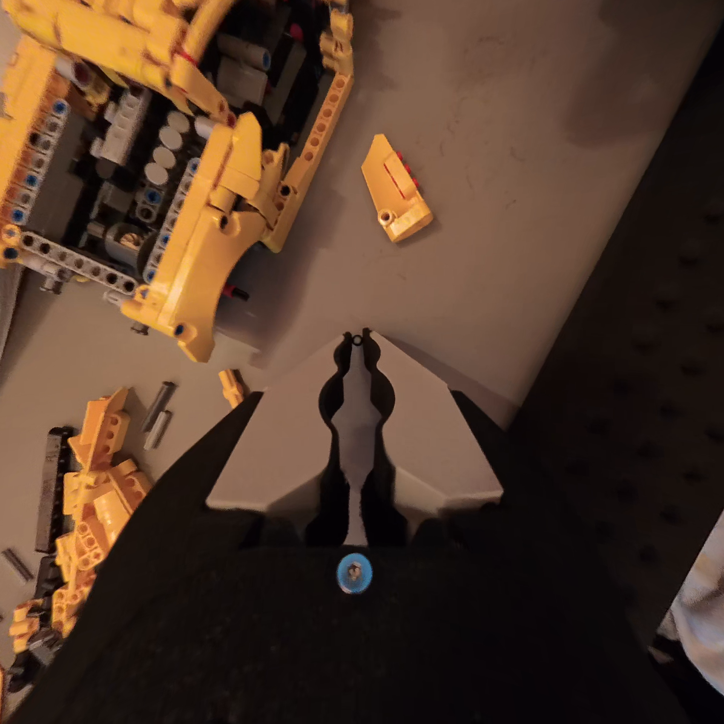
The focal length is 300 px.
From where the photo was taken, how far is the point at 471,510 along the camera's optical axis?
6.4 centimetres

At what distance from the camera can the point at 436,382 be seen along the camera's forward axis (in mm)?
99

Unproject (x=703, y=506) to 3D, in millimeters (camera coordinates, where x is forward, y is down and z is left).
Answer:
(141, 67, -159)

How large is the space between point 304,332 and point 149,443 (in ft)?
0.347

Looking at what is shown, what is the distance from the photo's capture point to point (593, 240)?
0.161 m

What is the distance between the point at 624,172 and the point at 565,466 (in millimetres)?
156

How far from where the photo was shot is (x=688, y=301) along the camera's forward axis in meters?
0.140

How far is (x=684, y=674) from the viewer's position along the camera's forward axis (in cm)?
22.6

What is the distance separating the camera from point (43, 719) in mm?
39

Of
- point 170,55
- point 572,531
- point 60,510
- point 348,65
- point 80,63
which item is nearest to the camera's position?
point 572,531

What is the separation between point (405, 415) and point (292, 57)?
18.8 cm

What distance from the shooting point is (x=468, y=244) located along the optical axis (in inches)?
6.48

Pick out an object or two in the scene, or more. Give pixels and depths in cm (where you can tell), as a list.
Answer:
- grey table [490, 98]: 16.2 cm
- tiny black ring [357, 340]

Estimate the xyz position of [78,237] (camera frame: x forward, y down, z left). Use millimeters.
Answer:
(152, -62, 142)

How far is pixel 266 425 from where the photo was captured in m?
0.083

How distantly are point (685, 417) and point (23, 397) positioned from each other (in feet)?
1.142

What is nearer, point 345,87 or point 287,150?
point 287,150

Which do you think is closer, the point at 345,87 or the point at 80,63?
the point at 80,63
